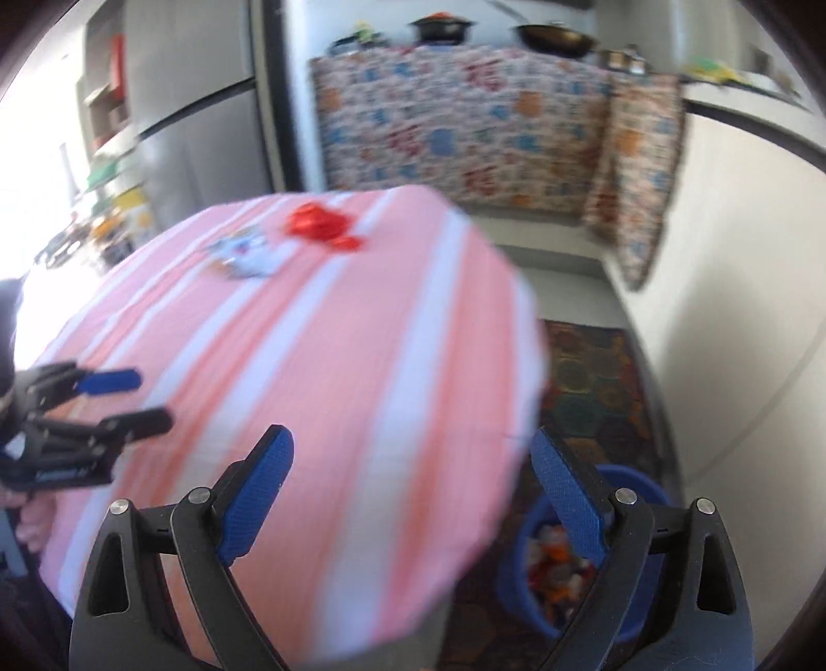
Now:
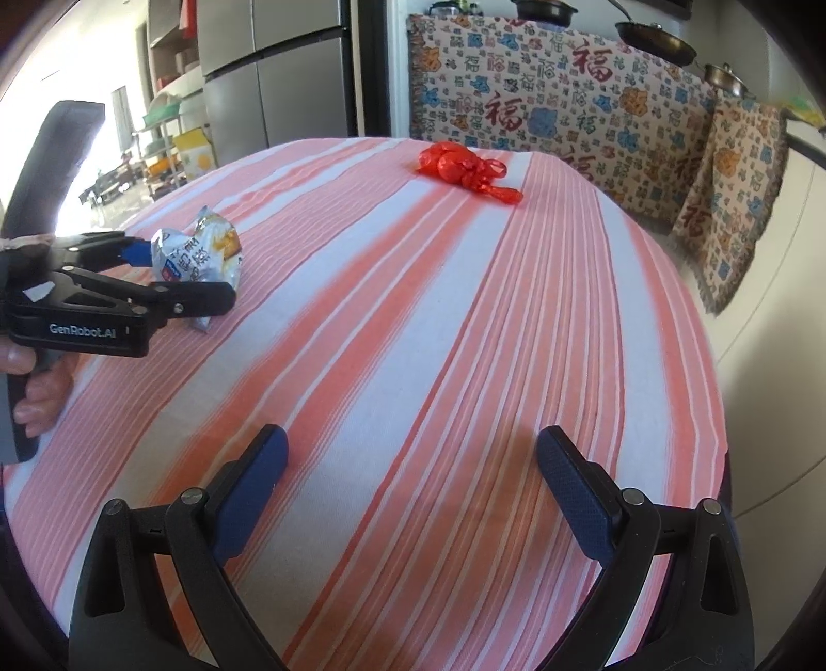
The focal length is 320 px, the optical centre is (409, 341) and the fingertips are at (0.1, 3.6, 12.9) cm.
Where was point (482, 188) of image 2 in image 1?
[335, 241]
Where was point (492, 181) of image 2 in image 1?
[344, 232]
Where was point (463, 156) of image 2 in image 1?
[318, 214]
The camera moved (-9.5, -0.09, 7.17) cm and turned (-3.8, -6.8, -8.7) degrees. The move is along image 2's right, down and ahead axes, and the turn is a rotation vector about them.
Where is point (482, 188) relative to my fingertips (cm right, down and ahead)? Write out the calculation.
In image 1: (335, 241)
Lens distortion: too large to triangulate
Depth ≈ 26.8 cm
Right of the camera ≈ 6.8 cm
Down from the camera ≈ -14.3 cm
Offset = (right, down, depth) - fingertips = (6.8, -14.3, 26.8) - (0.1, 3.6, 12.9) = (6.7, -17.9, 13.9) cm
Is that point where the fingertips would close? no
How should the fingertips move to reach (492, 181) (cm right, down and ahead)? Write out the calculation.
In image 1: (344, 232)
Lens distortion: too large to triangulate
Depth ≈ 27.1 cm
Right of the camera ≈ 7.9 cm
Down from the camera ≈ -15.3 cm
Offset = (right, down, depth) - fingertips = (7.9, -15.3, 27.1) - (0.1, 3.6, 12.9) = (7.8, -18.9, 14.2) cm
Is that point where the fingertips would close? no
